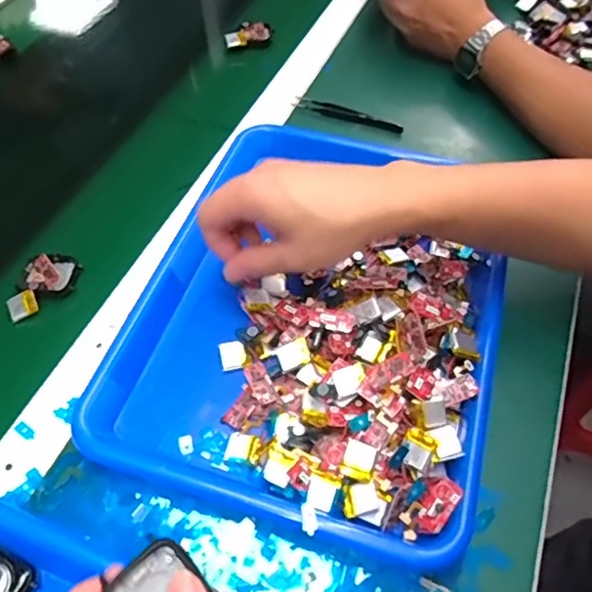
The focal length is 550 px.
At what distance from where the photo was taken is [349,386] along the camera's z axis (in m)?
0.36

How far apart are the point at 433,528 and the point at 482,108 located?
42.9 cm

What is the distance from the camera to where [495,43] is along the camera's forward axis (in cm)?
53.7

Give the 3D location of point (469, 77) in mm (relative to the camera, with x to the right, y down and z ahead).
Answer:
(179, -225, 570)

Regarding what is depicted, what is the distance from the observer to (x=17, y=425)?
37.1 cm

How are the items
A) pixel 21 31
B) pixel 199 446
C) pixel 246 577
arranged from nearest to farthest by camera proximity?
pixel 246 577 < pixel 199 446 < pixel 21 31

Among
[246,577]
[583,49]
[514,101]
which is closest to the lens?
[246,577]

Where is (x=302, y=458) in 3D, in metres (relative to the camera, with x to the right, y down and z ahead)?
(0.004, 0.099, 0.338)

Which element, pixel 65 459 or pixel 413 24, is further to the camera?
pixel 413 24

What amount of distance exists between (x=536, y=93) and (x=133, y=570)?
0.52m

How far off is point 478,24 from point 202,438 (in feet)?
1.63

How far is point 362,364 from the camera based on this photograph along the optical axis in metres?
0.36

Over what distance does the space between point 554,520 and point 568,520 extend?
0.085 feet

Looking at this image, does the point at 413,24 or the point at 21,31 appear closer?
the point at 413,24

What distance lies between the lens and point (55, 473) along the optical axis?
1.159ft

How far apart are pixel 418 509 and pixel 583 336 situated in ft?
1.58

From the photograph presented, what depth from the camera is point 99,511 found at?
1.112 feet

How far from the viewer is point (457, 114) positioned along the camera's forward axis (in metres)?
0.59

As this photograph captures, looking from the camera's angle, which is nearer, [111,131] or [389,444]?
[389,444]

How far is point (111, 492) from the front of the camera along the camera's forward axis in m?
0.34

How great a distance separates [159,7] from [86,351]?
5.579ft

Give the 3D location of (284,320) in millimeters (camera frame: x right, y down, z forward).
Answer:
(-8, 18, 390)

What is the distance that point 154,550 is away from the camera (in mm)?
232
